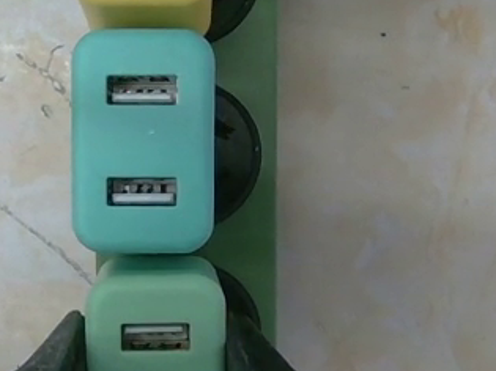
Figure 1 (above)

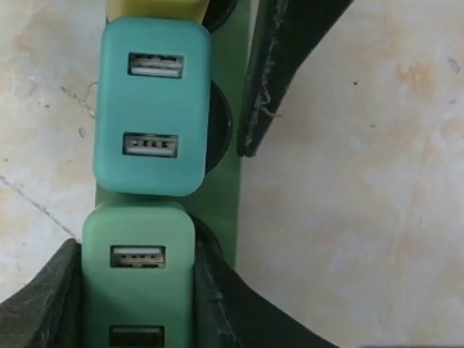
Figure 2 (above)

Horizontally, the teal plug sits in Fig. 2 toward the left.
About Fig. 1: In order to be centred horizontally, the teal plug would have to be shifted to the right.
